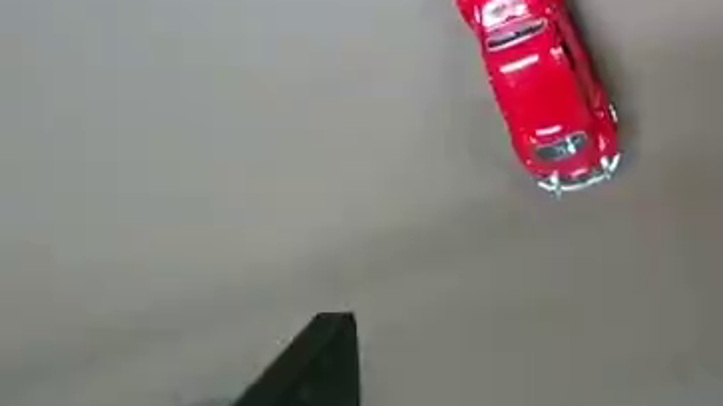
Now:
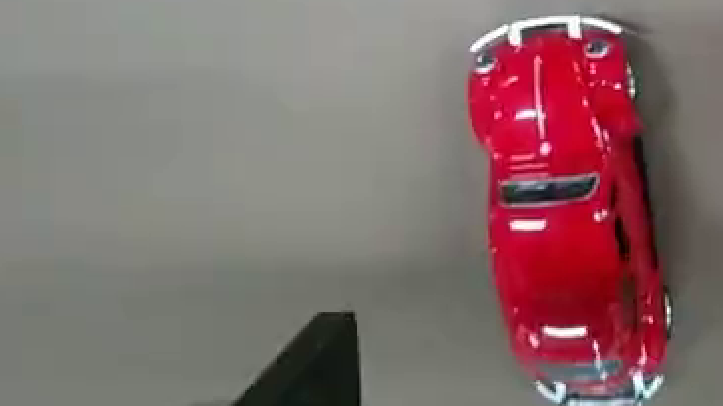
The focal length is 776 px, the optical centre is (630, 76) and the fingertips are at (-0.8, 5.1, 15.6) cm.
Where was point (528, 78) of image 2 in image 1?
out of view
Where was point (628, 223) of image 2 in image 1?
[571, 47]
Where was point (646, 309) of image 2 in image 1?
[596, 106]
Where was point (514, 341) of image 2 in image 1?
[516, 143]
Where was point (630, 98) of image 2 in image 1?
out of view
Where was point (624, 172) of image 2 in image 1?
[561, 16]
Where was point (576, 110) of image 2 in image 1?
out of view
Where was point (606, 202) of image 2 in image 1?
[554, 35]
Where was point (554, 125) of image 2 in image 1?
out of view
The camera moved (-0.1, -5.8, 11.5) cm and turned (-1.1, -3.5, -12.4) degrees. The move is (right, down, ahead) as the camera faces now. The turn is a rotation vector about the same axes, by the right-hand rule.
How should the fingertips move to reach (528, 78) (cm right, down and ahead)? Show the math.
Same point in image 1: out of view, so can't triangulate
Depth by eye ≈ 20.4 cm
Right of the camera = (x - centre x) * depth / focal length = (528 - 630) * 20.4 / 776 = -2.7 cm
Down from the camera = (y - centre y) * depth / focal length = (78 - 76) * 20.4 / 776 = 0.1 cm
From the fingertips = (right, down, depth) - fingertips = (-2.7, 0.1, 20.4) - (-0.8, 5.1, 15.6) = (-1.9, -5.0, 4.8) cm
Between the fingers? no
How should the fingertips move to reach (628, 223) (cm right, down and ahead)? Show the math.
Same point in image 1: (571, 47)
Lens distortion: small
Corrected for the turn = (571, 47) rotated by (1.1, 3.5, 12.4) degrees = (627, 25)
Disparity in y = 25 - 223 = -198 px
Pixels from centre = 25 - 76 = -51 px
Depth = (focal length * move down - pixels from centre * move ahead) / disparity = (776 * (-5.8) - (-51) * 11.5) / (-198) = (-4500.8 - (-586.5)) / (-198) = -3914.3 / (-198) = 19.8 cm
Right of the camera = (x - centre x) * depth / focal length = (628 - 630) * 19.8 / 776 = -0.1 cm
Down from the camera = (y - centre y) * depth / focal length = (223 - 76) * 19.8 / 776 = 3.8 cm
From the fingertips = (right, down, depth) - fingertips = (-0.1, 3.8, 19.8) - (-0.8, 5.1, 15.6) = (0.7, -1.3, 4.2) cm
Between the fingers? no
